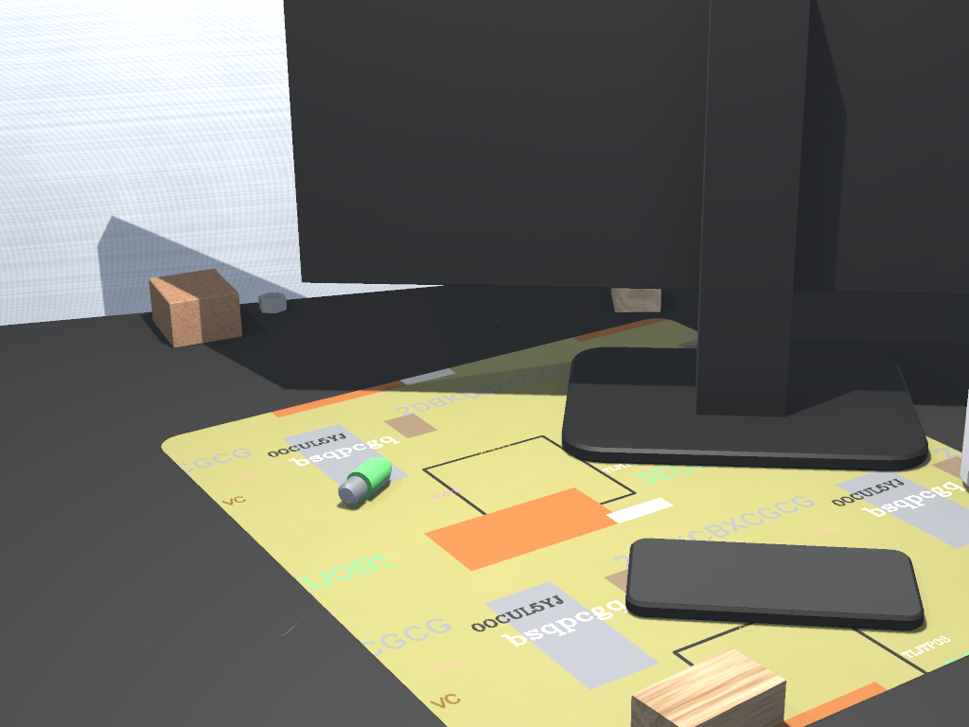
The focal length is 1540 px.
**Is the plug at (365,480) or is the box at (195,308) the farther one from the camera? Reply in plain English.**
It would be the box.

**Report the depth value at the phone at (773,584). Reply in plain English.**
The camera is 77 centimeters from the phone at (773,584).

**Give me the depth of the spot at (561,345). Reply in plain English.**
111 centimeters or so.

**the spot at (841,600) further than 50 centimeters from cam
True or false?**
true

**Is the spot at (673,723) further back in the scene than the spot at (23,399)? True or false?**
false

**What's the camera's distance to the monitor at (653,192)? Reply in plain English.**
About 94 centimeters.

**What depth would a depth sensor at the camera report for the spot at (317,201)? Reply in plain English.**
Roughly 97 centimeters.

